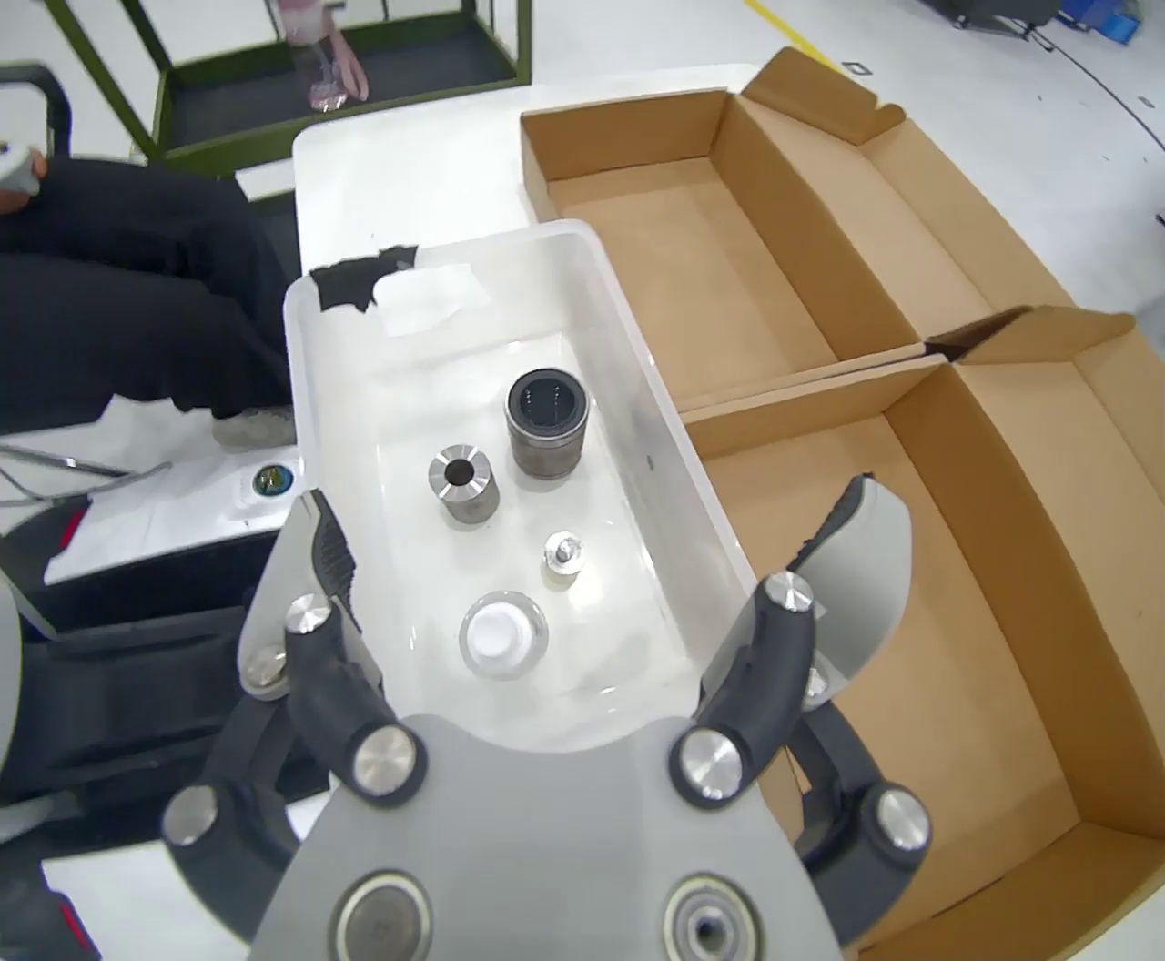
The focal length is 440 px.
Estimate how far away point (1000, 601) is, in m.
0.276
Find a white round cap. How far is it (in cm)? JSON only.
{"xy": [502, 636], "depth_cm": 16.2}
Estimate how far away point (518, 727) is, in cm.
25.7
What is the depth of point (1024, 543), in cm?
25.8
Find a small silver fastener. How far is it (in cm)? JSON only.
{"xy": [565, 554], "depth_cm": 25.4}
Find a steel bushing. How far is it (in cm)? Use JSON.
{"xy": [464, 482], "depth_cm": 27.5}
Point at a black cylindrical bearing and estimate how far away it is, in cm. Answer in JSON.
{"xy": [546, 429], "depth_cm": 25.6}
